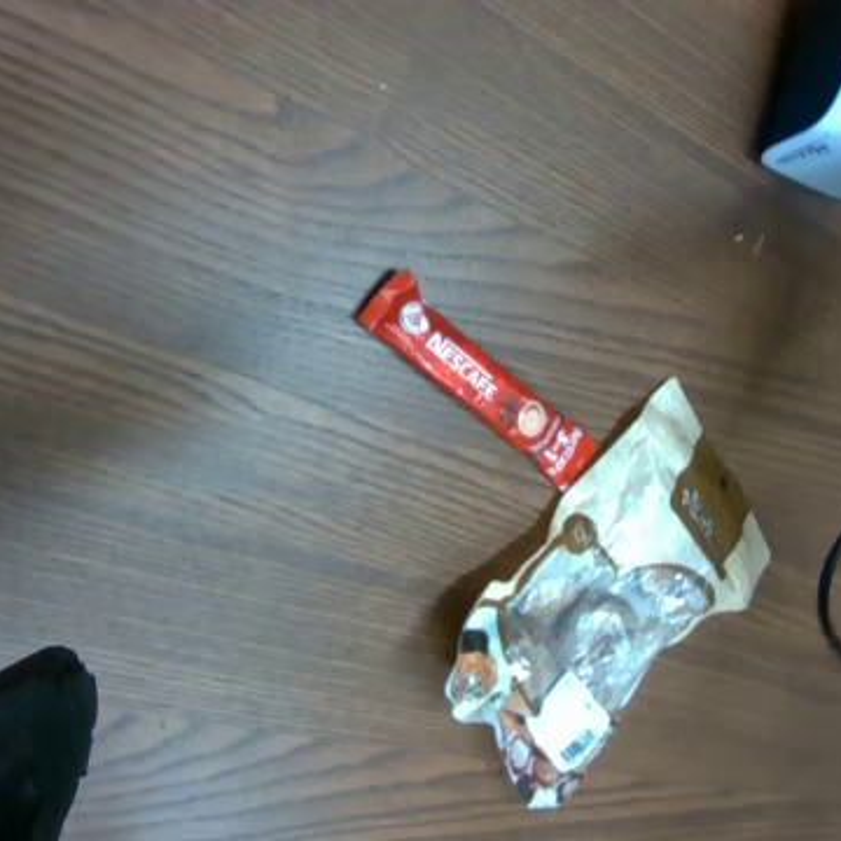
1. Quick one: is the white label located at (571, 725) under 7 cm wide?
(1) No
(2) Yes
2
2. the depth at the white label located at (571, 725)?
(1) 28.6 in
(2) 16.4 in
2
